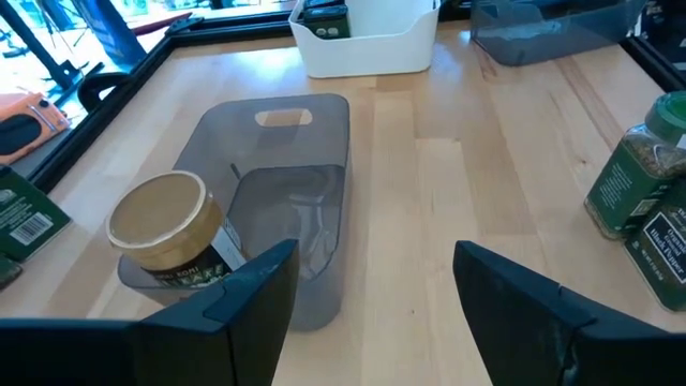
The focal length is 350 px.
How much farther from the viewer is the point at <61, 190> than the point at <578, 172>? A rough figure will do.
85 millimeters
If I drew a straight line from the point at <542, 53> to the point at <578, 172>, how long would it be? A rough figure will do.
212 millimeters
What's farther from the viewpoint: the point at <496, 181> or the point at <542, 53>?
The point at <542, 53>
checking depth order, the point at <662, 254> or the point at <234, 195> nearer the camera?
The point at <662, 254>
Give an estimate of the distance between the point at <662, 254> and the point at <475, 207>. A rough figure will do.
133 millimeters
